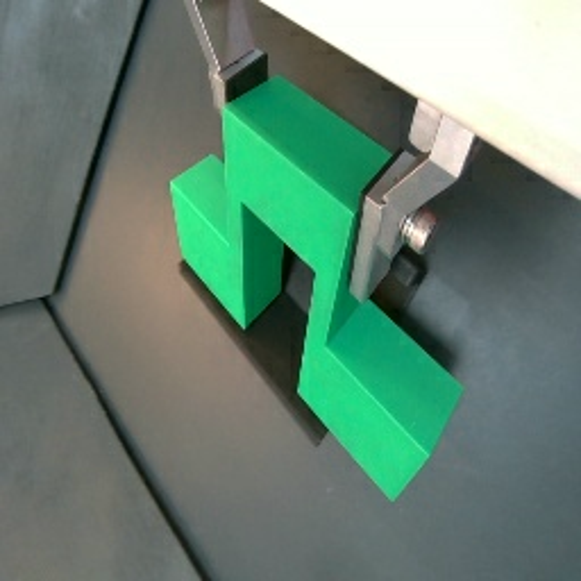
Compute the depth of the point at (116, 468) in camera coordinates. Give it in centimetres. 29.4
What is the depth value of the point at (300, 491)? Give it in centimetres. 23.2
closest to cam between the point at (180, 291) and the point at (73, 207)? point at (180, 291)
How far back from the lens is the point at (350, 491)? Give it in centimetres. 21.6
how far is it the point at (350, 491) to the point at (73, 207)
Give it in centimetres. 29.4
Tell me the distance from the viewpoint to the point at (373, 461). Give it in centimetres. 15.9
Please tell me the depth of the point at (162, 441) as seen from the camera. Give it in centimetres. 29.0
Length of the straight line joining the point at (162, 441) and the point at (300, 491)? Give it in centimetres. 12.5
